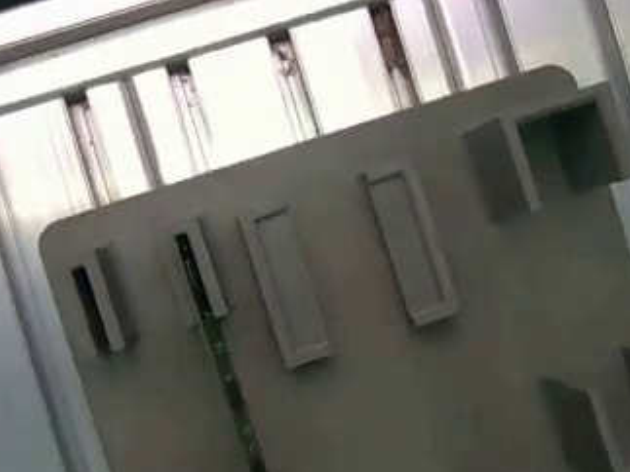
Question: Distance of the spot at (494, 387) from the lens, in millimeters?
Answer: about 290mm

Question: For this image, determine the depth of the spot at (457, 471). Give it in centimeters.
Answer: about 28.8cm

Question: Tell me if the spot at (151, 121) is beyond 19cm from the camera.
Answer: yes

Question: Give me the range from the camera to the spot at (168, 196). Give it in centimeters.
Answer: about 27.9cm

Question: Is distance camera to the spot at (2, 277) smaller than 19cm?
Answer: no

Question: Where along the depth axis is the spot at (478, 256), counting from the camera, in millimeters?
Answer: about 290mm

